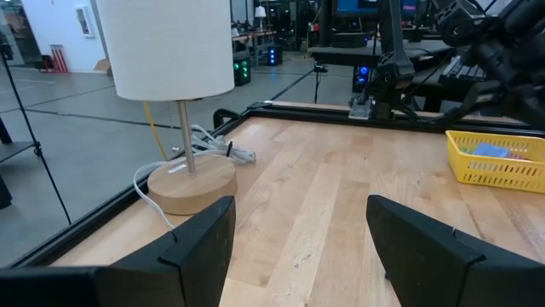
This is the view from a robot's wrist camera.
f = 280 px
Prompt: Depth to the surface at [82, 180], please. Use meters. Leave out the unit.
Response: 2.098

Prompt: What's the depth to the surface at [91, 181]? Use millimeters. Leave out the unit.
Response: 2081

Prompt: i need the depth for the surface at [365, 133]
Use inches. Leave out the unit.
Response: 26.5

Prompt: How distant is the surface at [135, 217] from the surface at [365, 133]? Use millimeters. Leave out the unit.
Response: 525

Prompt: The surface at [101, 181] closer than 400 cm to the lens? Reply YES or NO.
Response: YES

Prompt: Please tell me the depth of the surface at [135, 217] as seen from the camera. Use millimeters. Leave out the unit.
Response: 401

